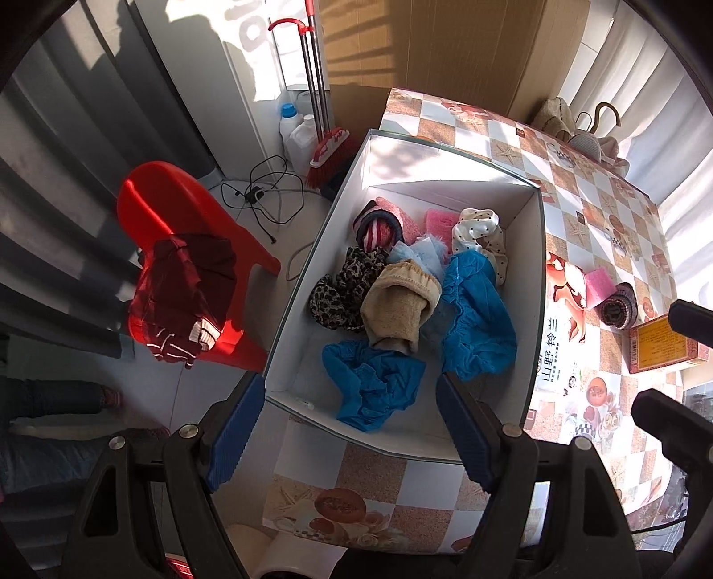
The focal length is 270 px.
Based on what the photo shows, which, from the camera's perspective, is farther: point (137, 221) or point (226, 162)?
point (226, 162)

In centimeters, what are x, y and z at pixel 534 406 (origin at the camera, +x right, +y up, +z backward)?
(21.7, -12.1, -25.2)

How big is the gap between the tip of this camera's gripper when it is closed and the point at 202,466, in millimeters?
83

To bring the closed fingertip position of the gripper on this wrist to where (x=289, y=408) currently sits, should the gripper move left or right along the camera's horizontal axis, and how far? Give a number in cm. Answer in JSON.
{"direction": "left", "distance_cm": 4.1}

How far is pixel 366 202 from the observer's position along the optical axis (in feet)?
1.102

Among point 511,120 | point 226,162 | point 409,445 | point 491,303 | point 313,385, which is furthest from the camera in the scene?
point 226,162

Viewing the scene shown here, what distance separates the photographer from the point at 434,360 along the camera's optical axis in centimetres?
27.2

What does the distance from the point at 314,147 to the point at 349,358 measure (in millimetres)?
875

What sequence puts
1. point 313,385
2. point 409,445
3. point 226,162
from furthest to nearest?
point 226,162, point 313,385, point 409,445

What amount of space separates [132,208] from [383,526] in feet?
2.561

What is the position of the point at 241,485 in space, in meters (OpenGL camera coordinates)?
(-0.358, -0.600, -0.710)

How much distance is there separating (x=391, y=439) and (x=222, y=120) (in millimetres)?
1046

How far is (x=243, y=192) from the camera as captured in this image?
1.036m

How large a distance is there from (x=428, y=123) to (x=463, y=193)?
8.02 inches

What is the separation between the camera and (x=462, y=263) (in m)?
0.244

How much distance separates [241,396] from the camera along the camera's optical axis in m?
0.091

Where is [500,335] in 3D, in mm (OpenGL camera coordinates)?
(141, -29, -228)

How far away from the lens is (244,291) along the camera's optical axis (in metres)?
0.647

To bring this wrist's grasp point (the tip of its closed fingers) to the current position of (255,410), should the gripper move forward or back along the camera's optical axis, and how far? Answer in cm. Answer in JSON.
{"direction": "back", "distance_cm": 3.1}

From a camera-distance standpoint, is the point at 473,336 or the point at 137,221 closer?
the point at 473,336

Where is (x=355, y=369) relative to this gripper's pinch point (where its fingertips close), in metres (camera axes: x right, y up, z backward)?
(0.005, -0.022, -0.106)

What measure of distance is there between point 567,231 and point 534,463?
0.425m

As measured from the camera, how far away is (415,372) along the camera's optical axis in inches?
9.14

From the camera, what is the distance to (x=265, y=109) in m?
0.777

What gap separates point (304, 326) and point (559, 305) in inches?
10.22

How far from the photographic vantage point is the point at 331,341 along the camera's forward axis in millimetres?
282
